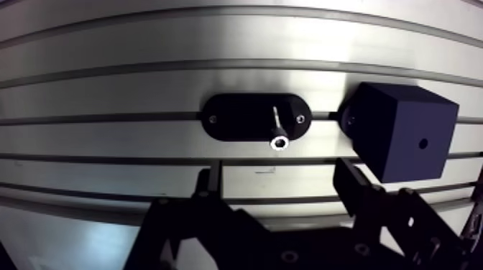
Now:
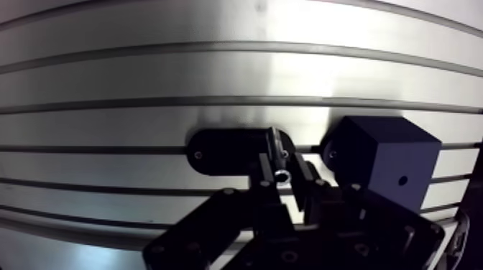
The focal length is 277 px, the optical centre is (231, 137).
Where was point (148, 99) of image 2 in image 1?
[161, 64]
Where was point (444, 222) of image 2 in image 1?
[461, 202]
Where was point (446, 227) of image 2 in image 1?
[463, 207]
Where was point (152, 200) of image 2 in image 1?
[163, 172]
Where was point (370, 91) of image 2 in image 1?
[385, 58]
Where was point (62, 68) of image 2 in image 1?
[73, 35]
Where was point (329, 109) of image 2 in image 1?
[346, 75]
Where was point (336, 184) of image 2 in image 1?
[355, 154]
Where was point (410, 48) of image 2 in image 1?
[422, 17]
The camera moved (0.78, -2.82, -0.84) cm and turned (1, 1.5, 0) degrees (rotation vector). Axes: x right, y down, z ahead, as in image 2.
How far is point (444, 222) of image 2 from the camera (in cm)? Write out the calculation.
Match in image 1: (461, 202)
Lens distortion: too large to triangulate
Depth ≈ 31.3 cm
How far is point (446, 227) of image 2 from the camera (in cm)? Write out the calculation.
Match in image 1: (463, 207)
Lens distortion: too large to triangulate
Depth ≈ 30.9 cm
